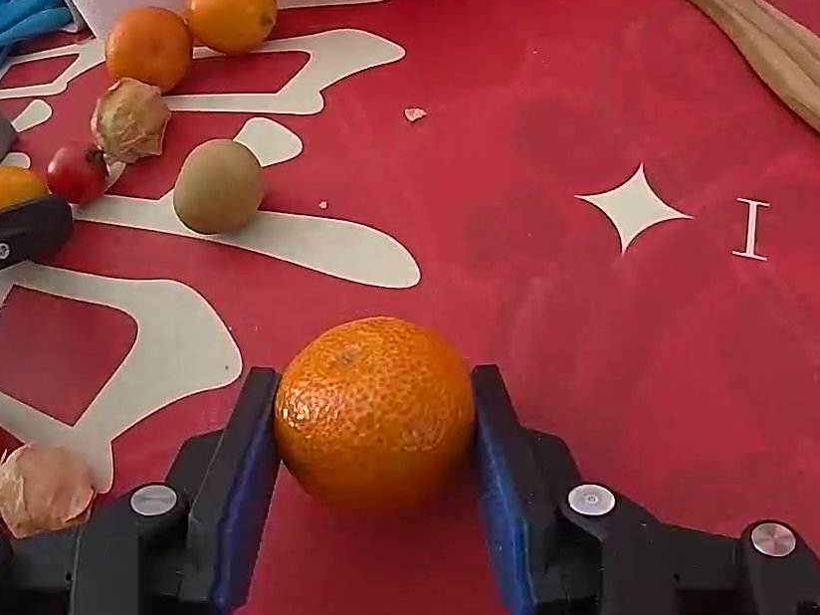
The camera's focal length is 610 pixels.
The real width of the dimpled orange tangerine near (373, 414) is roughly 34 millimetres.
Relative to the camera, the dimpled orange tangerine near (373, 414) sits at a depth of 94 millimetres.
